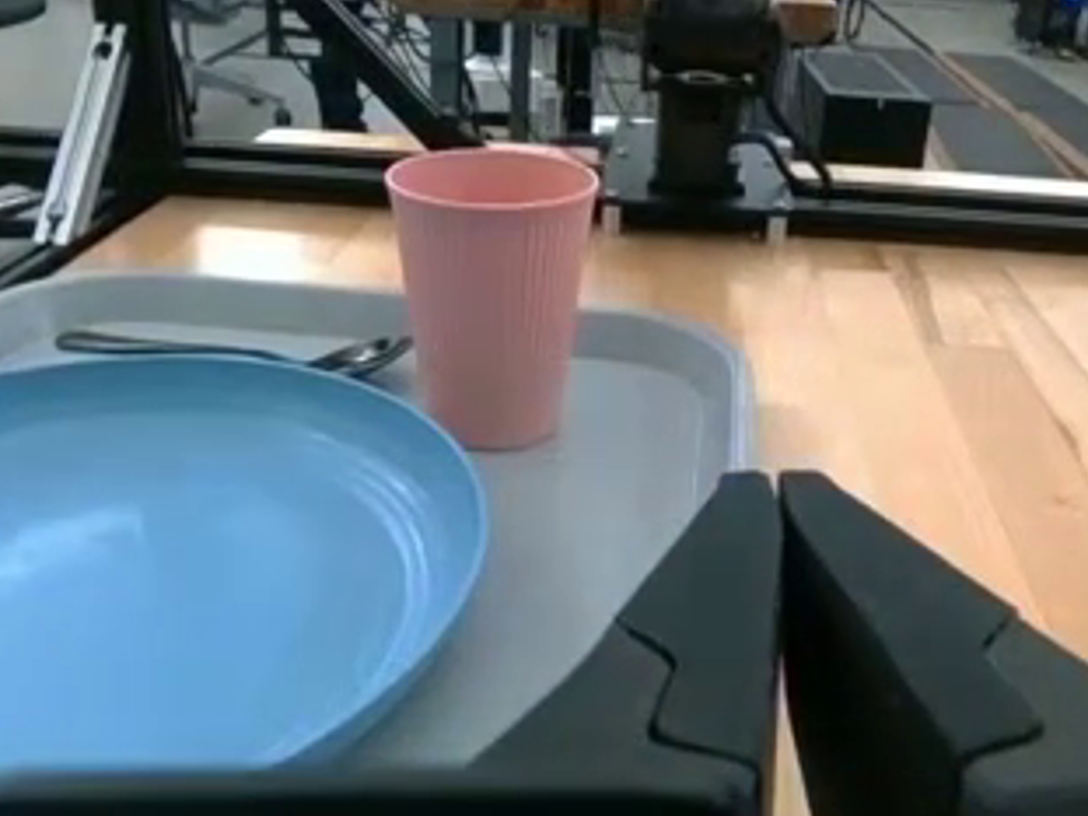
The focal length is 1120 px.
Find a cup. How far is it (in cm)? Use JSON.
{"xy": [498, 351], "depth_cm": 43.8}
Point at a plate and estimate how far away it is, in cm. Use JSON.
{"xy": [78, 565], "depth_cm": 36.1}
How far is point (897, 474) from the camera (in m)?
0.469
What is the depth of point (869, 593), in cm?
8.0
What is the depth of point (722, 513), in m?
0.094
